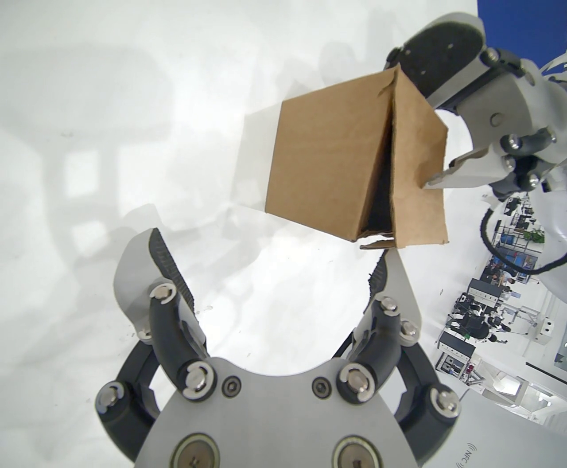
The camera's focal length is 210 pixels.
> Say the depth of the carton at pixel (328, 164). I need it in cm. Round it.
Roughly 12 cm.
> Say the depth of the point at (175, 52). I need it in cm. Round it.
Roughly 10 cm.
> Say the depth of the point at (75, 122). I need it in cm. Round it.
Roughly 9 cm.
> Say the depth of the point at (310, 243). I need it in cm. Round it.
Roughly 21 cm.
